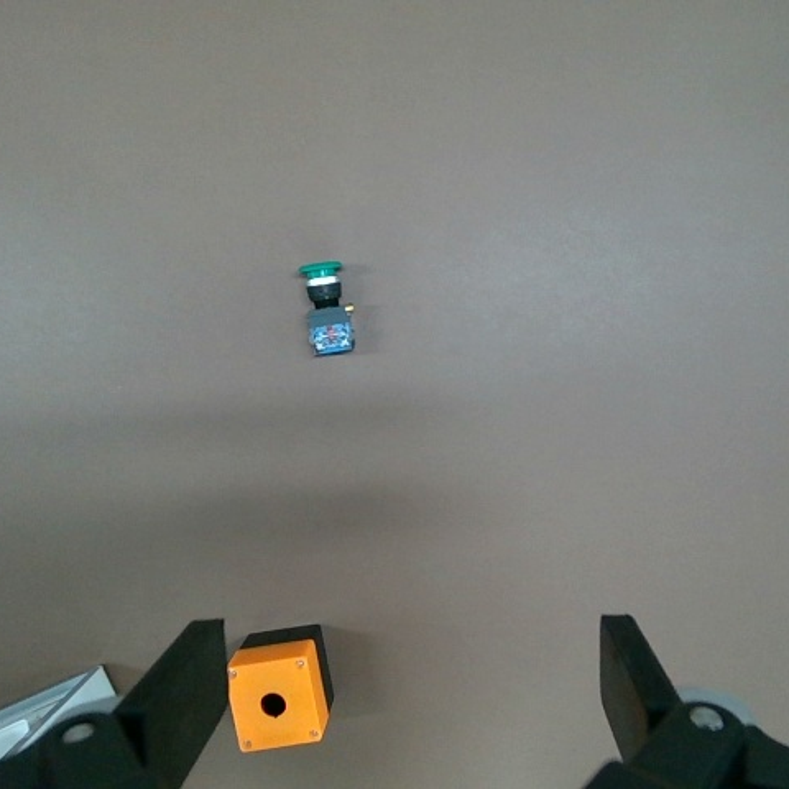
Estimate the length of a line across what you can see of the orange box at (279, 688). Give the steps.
True size: about 9.8 cm
Endpoints: (271, 631), (288, 745)
Size in the image = sqrt((288 - 271)^2 + (745 - 631)^2) = 115 px
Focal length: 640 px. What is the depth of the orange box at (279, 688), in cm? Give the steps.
Depth = focal length * true size / size in the image = 640 * 9.8 / 115 = 54.5 cm
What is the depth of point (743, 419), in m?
0.58
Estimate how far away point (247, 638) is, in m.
0.60
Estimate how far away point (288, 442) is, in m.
0.58
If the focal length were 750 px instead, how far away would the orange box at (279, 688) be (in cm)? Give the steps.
Depth = focal length * true size / size in the image = 750 * 9.8 / 115 = 63.9 cm
